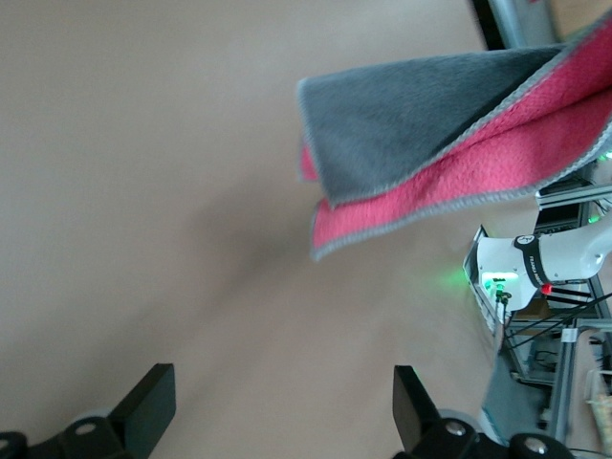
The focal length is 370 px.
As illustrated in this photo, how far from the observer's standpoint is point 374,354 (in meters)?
0.599

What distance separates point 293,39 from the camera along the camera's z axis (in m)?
0.591

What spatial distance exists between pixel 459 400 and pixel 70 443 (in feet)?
2.674

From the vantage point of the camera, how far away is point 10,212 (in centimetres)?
30.8

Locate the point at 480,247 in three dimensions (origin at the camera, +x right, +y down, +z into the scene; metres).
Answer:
(0.427, 0.034, 0.919)

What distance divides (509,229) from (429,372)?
0.669 m

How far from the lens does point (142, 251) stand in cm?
37.7

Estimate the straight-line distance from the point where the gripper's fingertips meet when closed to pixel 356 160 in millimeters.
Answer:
135

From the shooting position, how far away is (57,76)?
35.0 cm

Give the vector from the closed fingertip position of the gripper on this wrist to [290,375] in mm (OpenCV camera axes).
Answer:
(-14, 121, 314)

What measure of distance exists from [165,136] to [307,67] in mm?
296

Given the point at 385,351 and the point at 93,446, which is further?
the point at 385,351

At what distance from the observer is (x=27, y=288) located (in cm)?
30.7

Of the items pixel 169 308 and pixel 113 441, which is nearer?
pixel 113 441

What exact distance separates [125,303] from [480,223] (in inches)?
36.05

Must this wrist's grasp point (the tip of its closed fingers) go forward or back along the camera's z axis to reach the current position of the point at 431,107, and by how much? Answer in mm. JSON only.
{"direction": "forward", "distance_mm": 50}

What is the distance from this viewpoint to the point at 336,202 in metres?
0.234

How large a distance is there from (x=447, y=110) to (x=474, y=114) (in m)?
0.015

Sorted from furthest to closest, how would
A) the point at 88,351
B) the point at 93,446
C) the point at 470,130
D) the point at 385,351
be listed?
the point at 385,351 → the point at 88,351 → the point at 470,130 → the point at 93,446

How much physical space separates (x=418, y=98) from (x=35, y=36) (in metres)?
0.358

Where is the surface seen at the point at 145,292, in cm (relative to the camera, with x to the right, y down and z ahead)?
(-16.4, 5.9, 37.2)

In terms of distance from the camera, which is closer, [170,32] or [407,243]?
[170,32]

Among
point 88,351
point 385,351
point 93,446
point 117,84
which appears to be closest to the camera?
point 93,446

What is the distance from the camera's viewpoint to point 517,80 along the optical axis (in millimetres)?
196

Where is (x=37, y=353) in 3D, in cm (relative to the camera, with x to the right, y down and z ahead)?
(-22.4, 9.9, 30.4)

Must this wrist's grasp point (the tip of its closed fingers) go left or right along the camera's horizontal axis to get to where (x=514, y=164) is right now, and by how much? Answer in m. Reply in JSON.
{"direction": "right", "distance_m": 0.109}

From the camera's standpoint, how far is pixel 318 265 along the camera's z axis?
0.547 m
